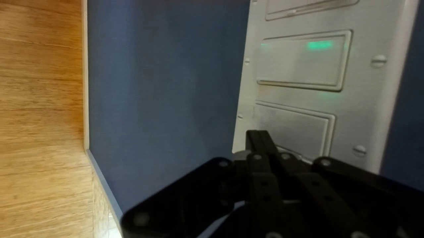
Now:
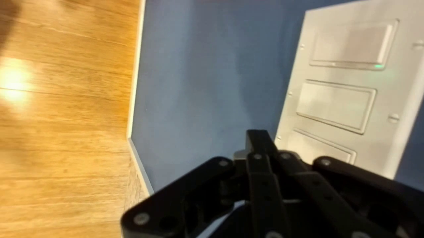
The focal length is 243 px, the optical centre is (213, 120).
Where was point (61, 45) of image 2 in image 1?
out of view
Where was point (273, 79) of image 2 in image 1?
[226, 49]
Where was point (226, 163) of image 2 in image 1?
on the gripper
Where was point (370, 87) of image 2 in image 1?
[343, 28]
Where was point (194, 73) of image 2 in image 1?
[143, 63]
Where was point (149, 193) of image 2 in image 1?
[113, 207]
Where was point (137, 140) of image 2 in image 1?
[96, 151]
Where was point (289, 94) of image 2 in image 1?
[245, 61]
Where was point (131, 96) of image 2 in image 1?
[84, 103]
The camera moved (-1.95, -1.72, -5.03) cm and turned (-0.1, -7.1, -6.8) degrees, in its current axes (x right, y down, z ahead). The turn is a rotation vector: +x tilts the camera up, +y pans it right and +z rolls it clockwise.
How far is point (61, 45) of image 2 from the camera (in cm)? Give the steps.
Same point in image 1: out of view, so can't triangulate
Depth ≈ 104.1 cm
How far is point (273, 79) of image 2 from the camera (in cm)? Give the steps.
Same point in image 1: (226, 49)
Lens distortion: small
With the camera's turn undone = (226, 49) rotated by (0.1, 7.1, 6.8) degrees = (265, 51)
Shift in y = 51 − 79 = -28 px
Pixels from centre = 51 − 120 = -69 px
Depth = (focal length × move down − pixels from centre × move ahead) / shift = (243 × (-1.72) − (-69) × (-5.03)) / (-28) = (-417.96 − 347.07) / (-28) = -765.03 / (-28) = 27.3 cm
